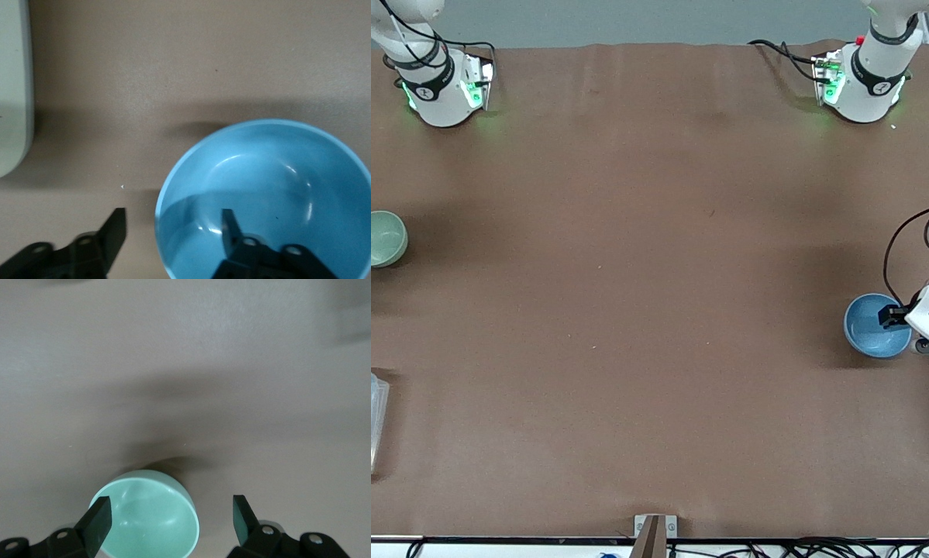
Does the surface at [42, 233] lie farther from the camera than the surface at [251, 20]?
Yep.
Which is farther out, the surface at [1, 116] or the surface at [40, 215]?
The surface at [40, 215].
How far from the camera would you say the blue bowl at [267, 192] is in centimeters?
18.4 centimeters.
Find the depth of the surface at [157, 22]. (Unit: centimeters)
17.4 centimeters.
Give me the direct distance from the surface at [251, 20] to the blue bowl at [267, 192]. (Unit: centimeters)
13.6 centimeters.
